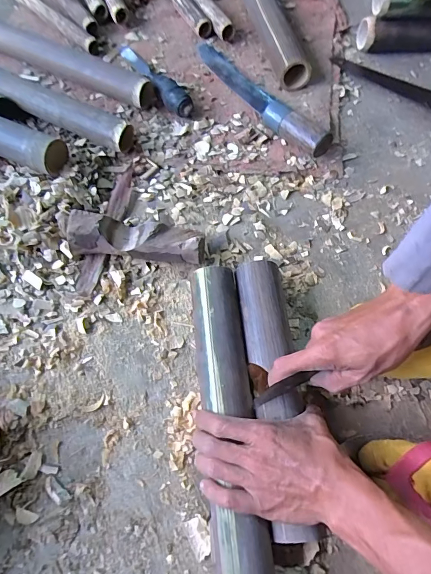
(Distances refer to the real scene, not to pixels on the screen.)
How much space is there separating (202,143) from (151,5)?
0.356 meters

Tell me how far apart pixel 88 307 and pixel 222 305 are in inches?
6.48

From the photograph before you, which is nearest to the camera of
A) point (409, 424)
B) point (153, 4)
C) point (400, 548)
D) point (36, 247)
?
point (400, 548)

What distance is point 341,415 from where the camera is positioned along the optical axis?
42.0cm

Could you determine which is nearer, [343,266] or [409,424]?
[409,424]

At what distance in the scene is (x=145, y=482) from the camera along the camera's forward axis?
1.267 ft

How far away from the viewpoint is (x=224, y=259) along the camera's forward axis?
49.9 cm

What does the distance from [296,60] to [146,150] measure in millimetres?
267

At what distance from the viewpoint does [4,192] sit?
20.17 inches

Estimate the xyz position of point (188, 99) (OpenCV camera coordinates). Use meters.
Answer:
(-0.040, -0.277, 0.564)

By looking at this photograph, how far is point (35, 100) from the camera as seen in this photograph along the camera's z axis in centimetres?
55.0

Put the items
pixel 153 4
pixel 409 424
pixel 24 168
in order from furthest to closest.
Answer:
pixel 153 4, pixel 24 168, pixel 409 424

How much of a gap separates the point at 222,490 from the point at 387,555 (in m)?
0.135

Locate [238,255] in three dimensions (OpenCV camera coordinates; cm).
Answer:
(3.1, -4.2, 50.3)

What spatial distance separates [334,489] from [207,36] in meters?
0.698

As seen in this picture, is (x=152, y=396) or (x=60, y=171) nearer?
(x=152, y=396)

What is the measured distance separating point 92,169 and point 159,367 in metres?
0.290

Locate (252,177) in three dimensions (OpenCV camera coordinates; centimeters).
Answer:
(5.3, -15.8, 55.1)

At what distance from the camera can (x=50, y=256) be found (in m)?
0.478

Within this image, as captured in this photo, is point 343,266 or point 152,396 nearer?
point 152,396

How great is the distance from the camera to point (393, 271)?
27.5 centimetres

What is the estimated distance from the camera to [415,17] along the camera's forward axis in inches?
24.24

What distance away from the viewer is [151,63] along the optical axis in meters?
0.642
